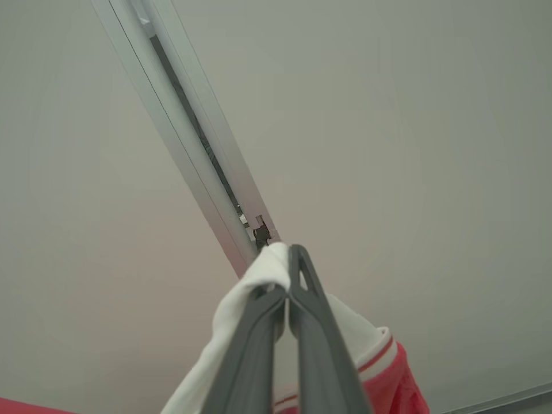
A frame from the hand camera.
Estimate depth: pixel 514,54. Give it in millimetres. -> 278 millimetres.
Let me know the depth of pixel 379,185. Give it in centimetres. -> 33 centimetres.
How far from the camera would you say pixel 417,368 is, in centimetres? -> 38 centimetres.
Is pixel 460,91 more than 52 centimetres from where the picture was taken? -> No.
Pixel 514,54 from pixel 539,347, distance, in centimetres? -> 37 centimetres.
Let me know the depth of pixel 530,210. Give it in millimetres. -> 311 millimetres.
